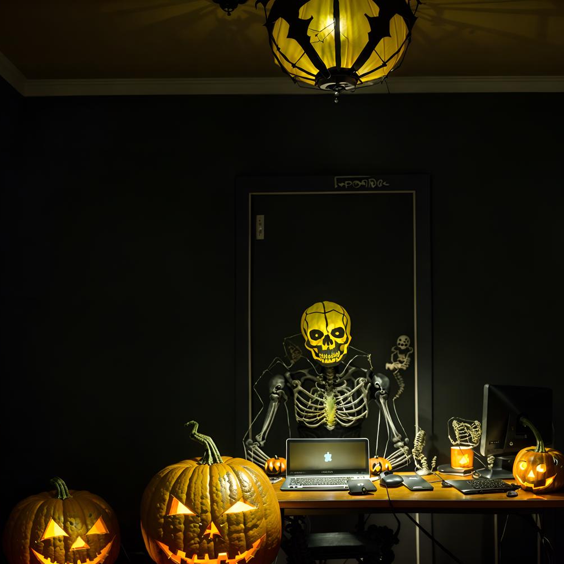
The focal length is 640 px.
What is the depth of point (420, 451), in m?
3.377
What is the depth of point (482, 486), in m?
2.947
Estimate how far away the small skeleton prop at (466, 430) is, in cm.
358.0
